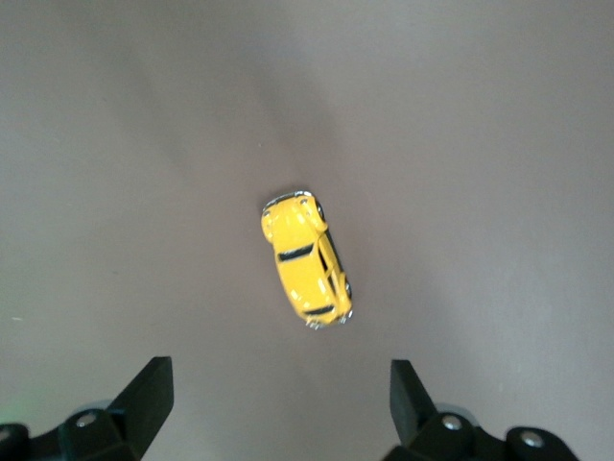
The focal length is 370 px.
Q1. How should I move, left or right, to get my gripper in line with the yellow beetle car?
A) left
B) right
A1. B

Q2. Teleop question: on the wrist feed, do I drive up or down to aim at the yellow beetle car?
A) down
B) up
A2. B

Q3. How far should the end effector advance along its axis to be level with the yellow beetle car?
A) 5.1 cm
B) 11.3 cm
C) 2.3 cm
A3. B

